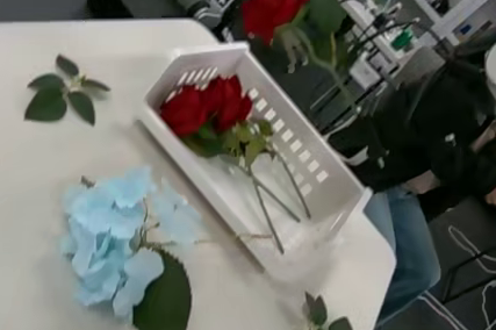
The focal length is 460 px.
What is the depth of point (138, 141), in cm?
67.9
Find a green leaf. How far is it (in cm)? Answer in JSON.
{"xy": [165, 307], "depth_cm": 47.3}
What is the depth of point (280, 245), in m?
0.741
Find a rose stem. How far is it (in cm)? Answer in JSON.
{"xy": [249, 170], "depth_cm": 77.3}
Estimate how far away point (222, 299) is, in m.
0.607
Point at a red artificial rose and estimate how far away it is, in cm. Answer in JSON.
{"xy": [187, 110], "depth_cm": 69.7}
